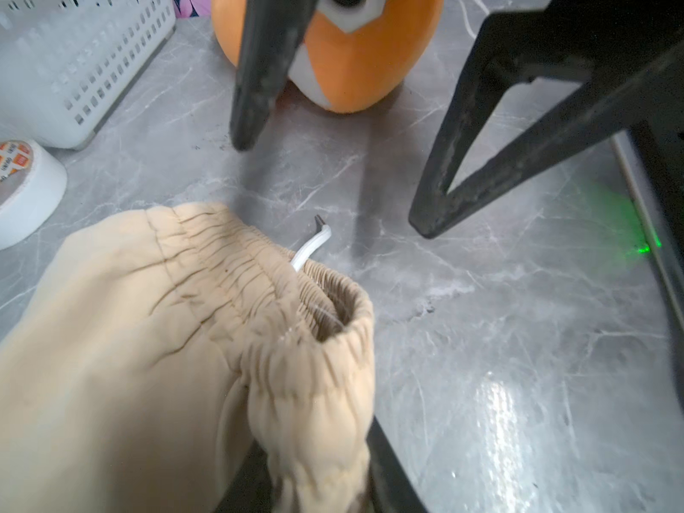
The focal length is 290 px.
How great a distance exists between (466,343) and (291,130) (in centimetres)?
18.6

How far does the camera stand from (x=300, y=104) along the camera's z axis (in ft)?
0.781

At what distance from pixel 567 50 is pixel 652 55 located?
0.075 feet

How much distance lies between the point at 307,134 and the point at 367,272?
118 mm

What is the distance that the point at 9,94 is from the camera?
0.593ft

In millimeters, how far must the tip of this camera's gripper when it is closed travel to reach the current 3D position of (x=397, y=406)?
57

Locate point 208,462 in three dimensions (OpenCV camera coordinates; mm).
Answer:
(-60, 86, 123)

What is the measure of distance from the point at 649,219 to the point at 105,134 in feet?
1.305

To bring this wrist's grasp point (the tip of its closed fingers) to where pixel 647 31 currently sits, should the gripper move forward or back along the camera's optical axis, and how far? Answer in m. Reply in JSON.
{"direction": "back", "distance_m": 0.023}

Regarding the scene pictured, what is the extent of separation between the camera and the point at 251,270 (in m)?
0.149

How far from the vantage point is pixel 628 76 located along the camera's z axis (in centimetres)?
7.1

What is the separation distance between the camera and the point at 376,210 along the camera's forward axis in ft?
0.611

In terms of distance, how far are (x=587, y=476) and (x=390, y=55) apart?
0.215 metres

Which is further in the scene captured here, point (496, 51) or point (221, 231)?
point (221, 231)

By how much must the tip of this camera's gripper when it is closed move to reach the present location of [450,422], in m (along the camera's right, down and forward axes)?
(0.056, 0.018, 0.040)

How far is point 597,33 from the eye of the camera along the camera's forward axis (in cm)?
7.9

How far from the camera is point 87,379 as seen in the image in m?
0.130

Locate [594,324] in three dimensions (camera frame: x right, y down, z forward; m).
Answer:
(0.121, 0.031, 0.147)

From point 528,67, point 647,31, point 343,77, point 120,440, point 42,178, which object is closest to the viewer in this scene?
point 647,31

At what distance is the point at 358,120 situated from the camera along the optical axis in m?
0.223

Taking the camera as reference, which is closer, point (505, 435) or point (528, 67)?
point (528, 67)

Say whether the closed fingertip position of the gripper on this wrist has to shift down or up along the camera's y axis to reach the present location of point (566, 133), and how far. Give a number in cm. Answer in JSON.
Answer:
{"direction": "up", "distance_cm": 8.1}

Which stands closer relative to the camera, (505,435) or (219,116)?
(505,435)

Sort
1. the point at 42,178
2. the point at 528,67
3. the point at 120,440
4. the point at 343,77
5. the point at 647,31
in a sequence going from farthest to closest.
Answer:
the point at 42,178
the point at 343,77
the point at 120,440
the point at 528,67
the point at 647,31

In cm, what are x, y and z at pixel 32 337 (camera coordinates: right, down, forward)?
(-15.3, 3.8, 13.0)

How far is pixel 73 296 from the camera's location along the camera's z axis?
135 mm

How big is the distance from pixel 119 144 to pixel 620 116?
31.5 centimetres
